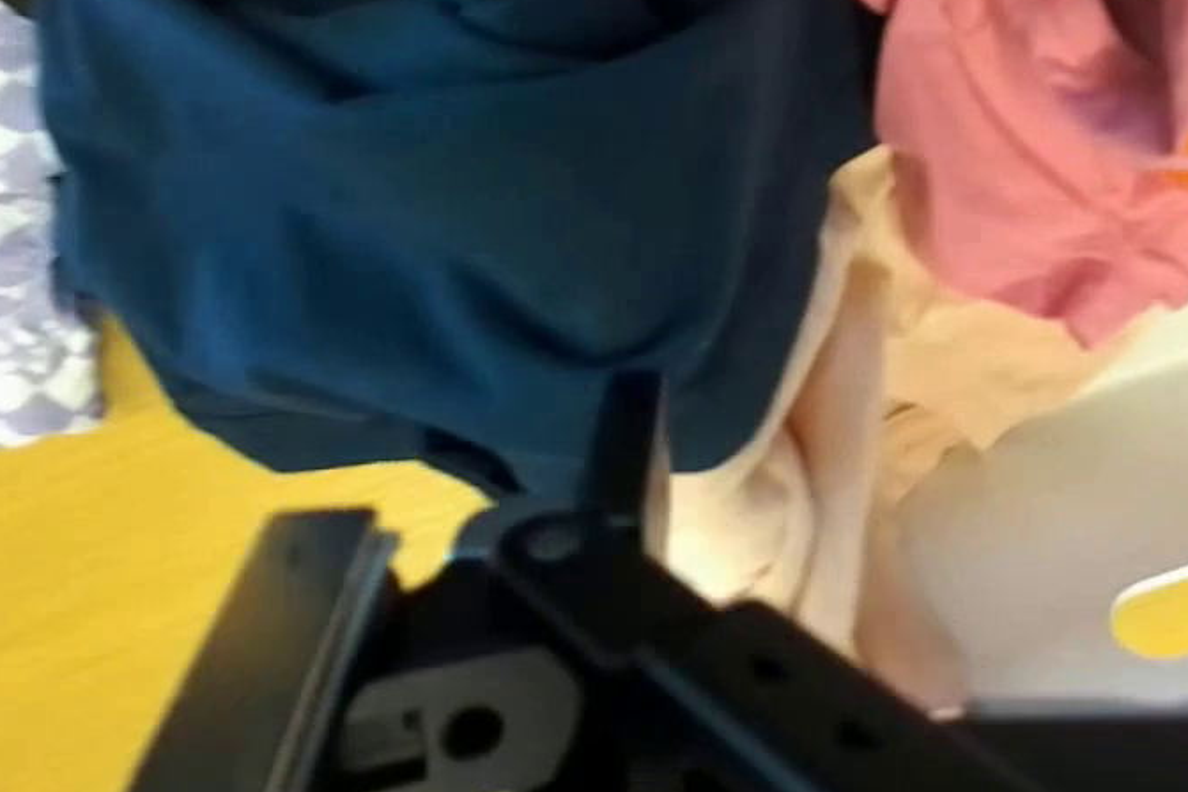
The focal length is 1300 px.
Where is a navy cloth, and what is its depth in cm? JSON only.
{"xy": [455, 96], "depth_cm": 23.5}
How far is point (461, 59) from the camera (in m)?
0.237
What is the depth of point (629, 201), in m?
0.241
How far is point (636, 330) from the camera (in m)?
0.243
